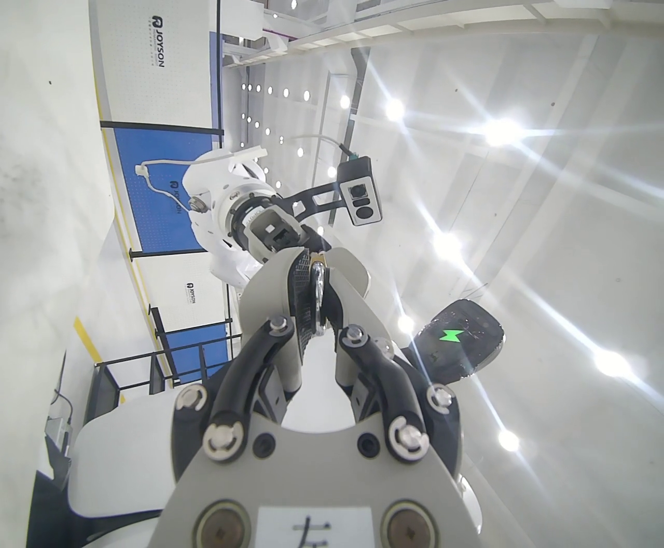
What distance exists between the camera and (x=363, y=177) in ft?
0.76

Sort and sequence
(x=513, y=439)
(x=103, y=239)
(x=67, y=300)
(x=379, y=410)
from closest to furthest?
(x=379, y=410) < (x=67, y=300) < (x=103, y=239) < (x=513, y=439)

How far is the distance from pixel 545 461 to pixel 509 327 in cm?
180.7

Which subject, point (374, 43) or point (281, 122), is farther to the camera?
point (281, 122)

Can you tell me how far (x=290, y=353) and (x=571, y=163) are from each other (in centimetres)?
420.9

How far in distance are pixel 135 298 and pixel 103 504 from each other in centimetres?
350.2

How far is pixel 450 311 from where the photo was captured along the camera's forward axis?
664 millimetres

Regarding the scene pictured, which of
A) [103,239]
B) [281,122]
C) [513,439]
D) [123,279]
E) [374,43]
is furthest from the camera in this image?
[281,122]

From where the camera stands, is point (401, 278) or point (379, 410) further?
point (401, 278)

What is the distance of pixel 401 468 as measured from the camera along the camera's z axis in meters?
0.06

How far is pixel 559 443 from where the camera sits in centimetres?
283.9

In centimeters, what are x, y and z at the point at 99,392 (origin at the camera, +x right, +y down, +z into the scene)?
(-156.1, 82.6, 162.8)

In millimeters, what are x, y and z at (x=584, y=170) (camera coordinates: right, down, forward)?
(3030, -1193, 2619)

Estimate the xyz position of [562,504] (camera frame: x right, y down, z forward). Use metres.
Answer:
(3.091, 2.978, 2.738)

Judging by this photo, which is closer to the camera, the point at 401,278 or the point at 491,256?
the point at 491,256

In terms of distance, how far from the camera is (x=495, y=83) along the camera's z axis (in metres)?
3.23

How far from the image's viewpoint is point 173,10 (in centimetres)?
190.4

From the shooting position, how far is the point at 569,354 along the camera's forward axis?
2.81 meters

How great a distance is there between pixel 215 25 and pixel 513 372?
5354 millimetres

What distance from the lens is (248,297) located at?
0.10 metres

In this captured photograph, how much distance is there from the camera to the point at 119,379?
2082mm

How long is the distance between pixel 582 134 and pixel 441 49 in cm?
237.8

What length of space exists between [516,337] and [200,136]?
4.77 meters
